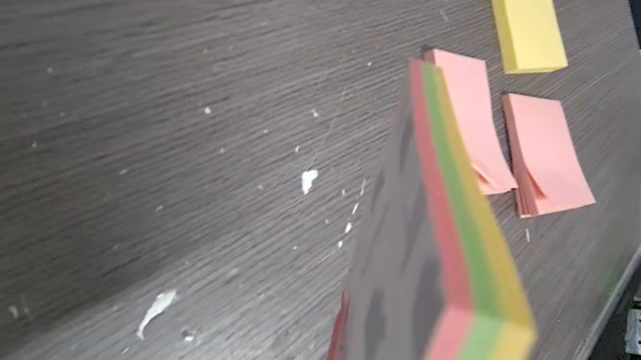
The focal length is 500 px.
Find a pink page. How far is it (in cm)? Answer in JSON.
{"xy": [464, 71], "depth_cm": 28.7}
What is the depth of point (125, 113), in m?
0.16
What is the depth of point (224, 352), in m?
0.17
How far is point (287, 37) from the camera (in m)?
0.21
